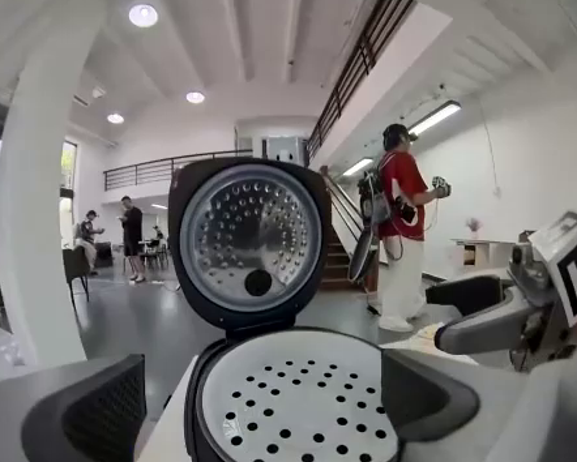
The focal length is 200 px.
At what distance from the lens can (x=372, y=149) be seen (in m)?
3.77

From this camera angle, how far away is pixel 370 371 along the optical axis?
22.0cm

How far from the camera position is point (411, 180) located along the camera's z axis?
124.4 cm

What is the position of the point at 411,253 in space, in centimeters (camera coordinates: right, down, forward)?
(90.1, 14.8, 132.1)

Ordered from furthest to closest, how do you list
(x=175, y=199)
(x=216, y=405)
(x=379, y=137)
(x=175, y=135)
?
(x=175, y=135) → (x=379, y=137) → (x=175, y=199) → (x=216, y=405)

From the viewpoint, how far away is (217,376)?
19.0cm

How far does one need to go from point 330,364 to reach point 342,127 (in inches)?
143.41

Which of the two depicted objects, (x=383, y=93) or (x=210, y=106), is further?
(x=210, y=106)

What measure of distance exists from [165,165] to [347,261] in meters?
6.00

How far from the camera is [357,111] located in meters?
2.63

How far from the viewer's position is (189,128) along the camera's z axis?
5.47 meters

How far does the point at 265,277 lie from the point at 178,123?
7.05 metres

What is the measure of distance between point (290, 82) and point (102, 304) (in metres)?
7.41

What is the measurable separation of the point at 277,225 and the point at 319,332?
18.9 centimetres

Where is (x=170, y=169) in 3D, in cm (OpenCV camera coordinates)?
(-367.8, -206.2, 548.1)

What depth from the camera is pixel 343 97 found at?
3133mm

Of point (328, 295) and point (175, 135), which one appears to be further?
point (175, 135)

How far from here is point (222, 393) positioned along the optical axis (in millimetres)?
178

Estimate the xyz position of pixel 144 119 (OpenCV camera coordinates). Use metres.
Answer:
(-4.541, -3.807, 5.019)

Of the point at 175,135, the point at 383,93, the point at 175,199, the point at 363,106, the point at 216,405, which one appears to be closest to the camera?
the point at 216,405

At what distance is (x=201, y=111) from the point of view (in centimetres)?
543.4

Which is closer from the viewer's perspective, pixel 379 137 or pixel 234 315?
pixel 234 315

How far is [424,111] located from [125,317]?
4.69 m
